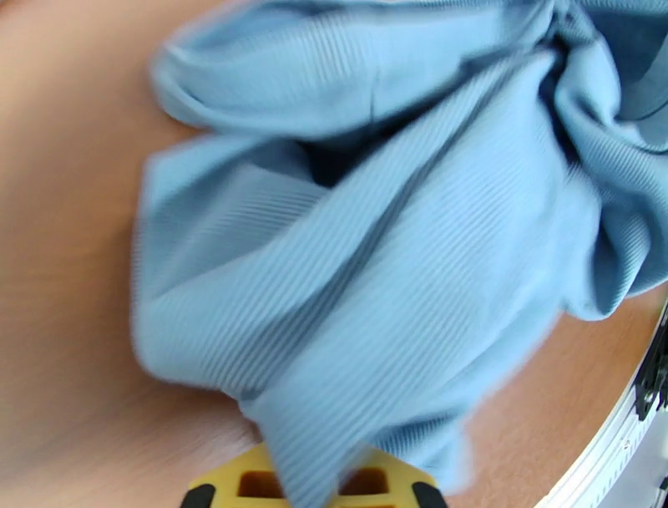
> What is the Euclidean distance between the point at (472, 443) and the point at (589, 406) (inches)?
4.6 in or so.
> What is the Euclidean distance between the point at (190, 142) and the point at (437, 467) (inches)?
7.0 in or so.
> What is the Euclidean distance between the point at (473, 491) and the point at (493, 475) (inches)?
0.6 in or so.
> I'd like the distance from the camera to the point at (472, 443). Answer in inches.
5.9 in or so.
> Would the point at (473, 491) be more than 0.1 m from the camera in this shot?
Yes
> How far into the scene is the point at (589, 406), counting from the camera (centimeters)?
Roughly 17.2 cm.
